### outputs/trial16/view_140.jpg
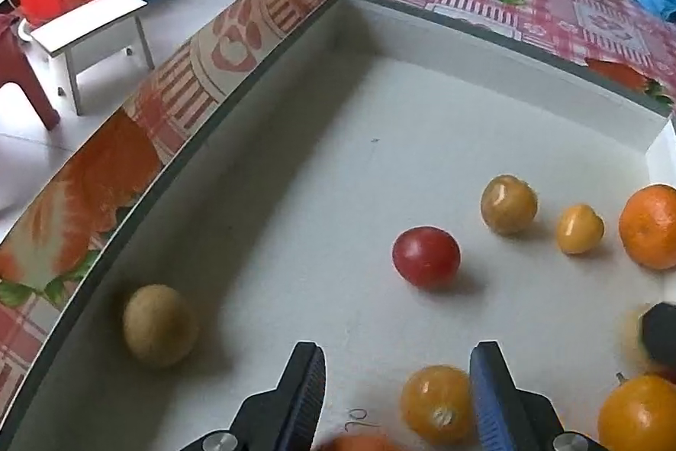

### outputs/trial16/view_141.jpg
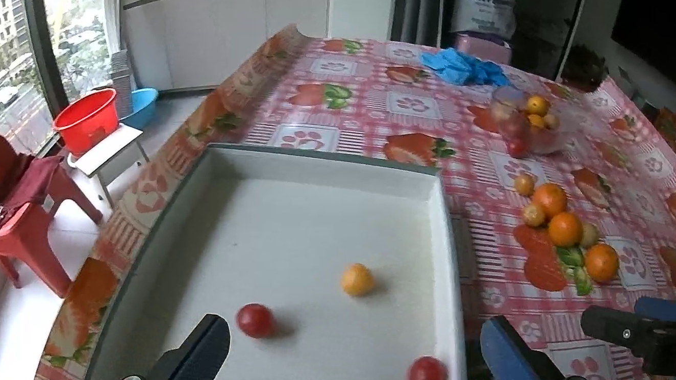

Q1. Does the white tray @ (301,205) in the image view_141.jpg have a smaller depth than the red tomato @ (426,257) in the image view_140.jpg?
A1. nope

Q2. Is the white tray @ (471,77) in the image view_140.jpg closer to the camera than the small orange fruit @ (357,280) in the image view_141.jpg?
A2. nope

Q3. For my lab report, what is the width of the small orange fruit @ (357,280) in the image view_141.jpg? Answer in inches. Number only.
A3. 0.9

